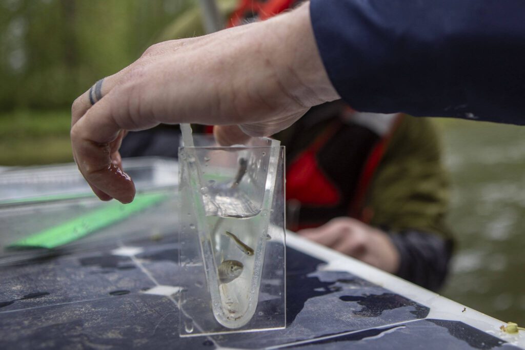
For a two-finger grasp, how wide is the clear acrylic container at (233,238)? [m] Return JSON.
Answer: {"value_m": 0.06}
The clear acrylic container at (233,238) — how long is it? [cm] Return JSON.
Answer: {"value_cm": 11}
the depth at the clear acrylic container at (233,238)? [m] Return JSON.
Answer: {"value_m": 0.41}
